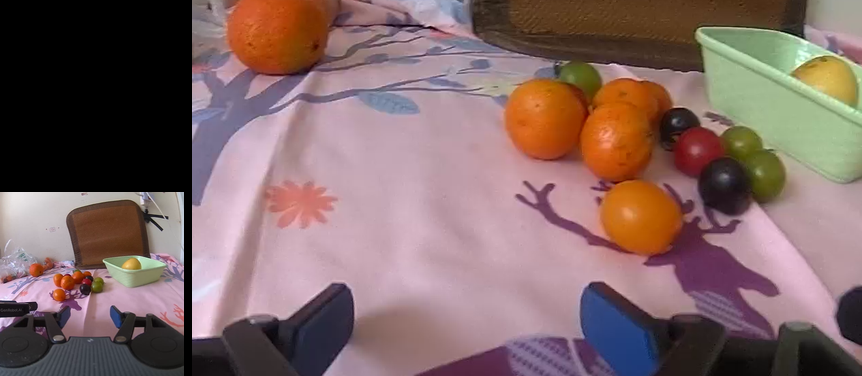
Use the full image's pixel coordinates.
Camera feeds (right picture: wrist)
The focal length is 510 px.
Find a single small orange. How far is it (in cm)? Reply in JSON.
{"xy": [638, 207], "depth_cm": 19.6}
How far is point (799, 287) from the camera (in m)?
0.185
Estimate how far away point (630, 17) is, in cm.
48.1
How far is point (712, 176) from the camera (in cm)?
22.8
